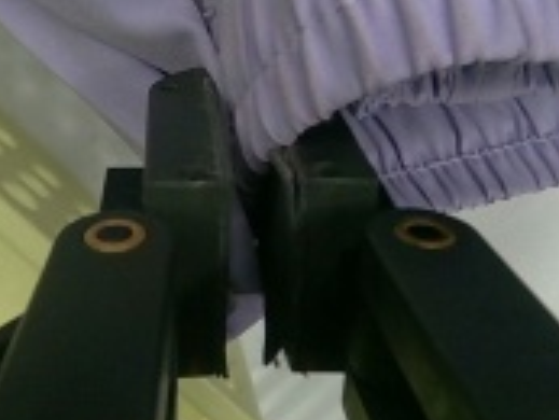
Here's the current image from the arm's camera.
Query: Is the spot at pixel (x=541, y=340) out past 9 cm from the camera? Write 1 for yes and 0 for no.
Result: 0
